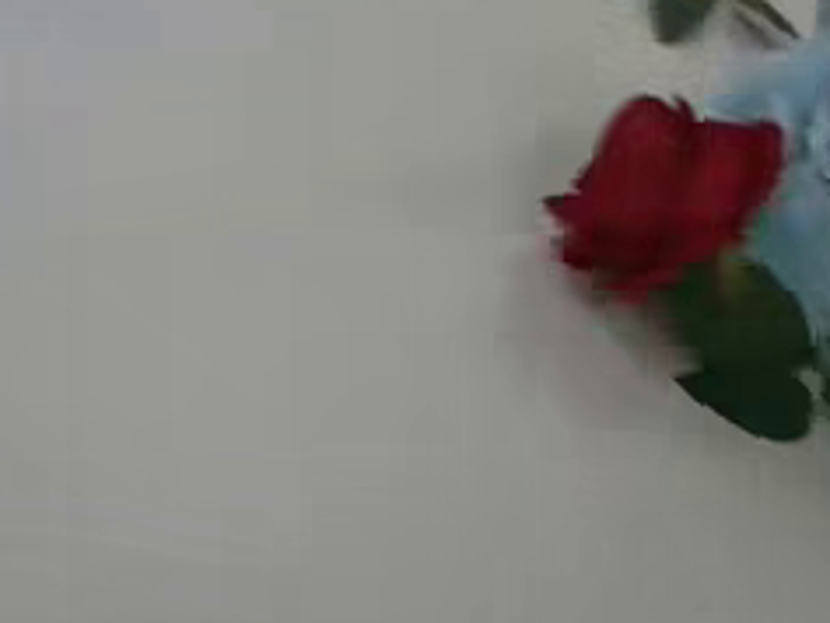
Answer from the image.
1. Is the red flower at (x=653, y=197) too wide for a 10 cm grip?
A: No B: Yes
A: No
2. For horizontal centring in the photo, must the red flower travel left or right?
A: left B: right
A: left
